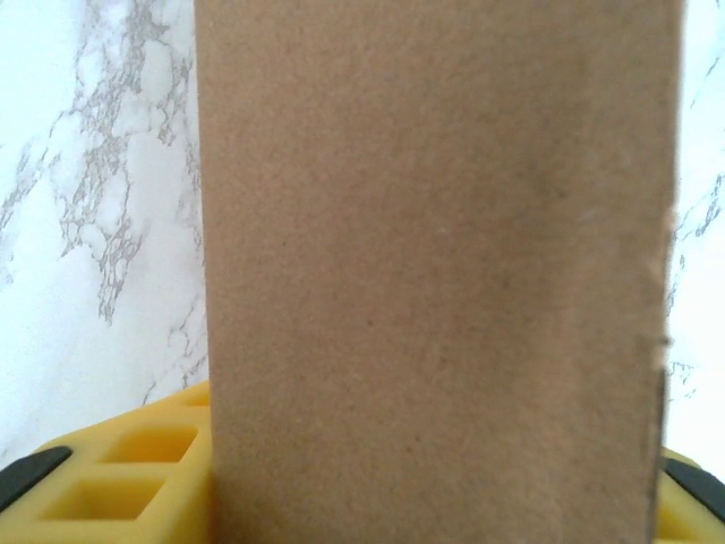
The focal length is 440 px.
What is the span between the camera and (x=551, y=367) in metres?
0.048

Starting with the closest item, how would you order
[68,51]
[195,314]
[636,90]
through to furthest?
1. [636,90]
2. [195,314]
3. [68,51]

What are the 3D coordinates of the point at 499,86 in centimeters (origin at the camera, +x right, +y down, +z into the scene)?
(1.5, -2.0, 4.7)

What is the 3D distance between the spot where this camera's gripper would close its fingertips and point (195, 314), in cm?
19.6

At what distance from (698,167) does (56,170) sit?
36.8 cm

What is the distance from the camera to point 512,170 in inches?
1.87

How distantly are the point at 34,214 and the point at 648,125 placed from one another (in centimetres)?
35.2

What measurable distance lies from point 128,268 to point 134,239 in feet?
0.059

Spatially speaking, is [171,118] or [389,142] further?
[171,118]

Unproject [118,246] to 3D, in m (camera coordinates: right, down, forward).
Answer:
(-0.152, -0.015, 0.277)

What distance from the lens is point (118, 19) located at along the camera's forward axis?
0.280 metres

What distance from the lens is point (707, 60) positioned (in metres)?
0.203

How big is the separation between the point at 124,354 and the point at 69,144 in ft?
0.465

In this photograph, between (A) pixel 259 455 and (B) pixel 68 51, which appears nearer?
(A) pixel 259 455

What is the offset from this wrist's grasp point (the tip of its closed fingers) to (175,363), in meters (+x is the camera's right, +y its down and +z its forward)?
(-0.113, 0.026, 0.171)

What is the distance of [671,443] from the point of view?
204 mm

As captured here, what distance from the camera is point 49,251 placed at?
0.950 ft

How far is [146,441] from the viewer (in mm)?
68

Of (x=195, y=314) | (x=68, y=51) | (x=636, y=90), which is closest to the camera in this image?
(x=636, y=90)

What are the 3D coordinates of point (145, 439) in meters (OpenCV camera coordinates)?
(-0.033, 0.026, 0.068)

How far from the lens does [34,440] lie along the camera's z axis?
291mm

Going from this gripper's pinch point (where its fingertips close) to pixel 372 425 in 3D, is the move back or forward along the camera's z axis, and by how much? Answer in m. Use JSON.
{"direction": "back", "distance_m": 0.040}

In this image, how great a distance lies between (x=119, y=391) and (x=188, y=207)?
123 millimetres

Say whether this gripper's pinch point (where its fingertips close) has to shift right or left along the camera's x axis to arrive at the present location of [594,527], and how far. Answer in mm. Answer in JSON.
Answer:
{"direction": "right", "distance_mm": 24}

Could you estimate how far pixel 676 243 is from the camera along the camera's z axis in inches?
8.06

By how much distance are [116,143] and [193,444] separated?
10.63 inches

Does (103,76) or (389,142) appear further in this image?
(103,76)
